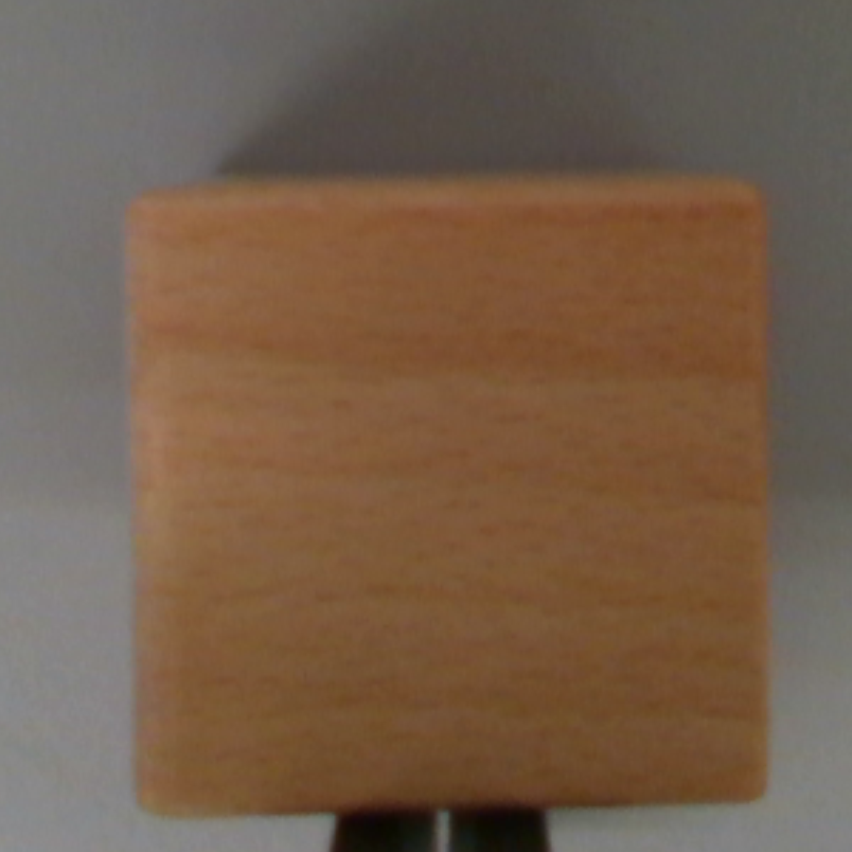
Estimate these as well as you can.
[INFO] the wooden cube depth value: 11.8 centimeters
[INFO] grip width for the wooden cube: 4.3 centimeters
